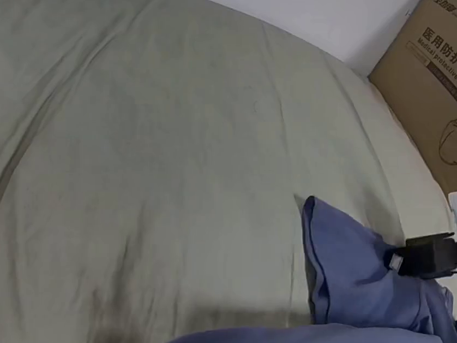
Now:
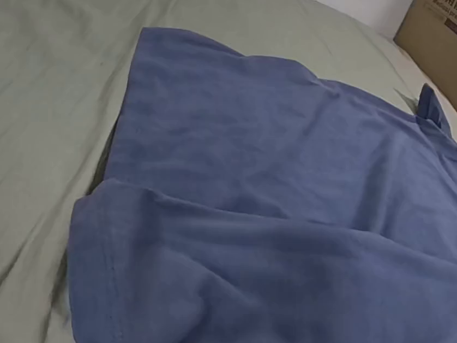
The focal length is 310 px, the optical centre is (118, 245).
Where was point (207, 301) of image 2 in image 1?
out of view
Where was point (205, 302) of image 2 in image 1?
out of view
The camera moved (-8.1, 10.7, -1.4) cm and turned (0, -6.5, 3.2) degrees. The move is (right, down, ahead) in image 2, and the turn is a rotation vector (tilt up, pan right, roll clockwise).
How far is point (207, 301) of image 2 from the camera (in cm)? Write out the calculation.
Match in image 1: out of view, so can't triangulate
Estimated depth ≈ 15.8 cm
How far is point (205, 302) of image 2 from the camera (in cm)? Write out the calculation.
Match in image 1: out of view, so can't triangulate
Estimated depth ≈ 15.7 cm
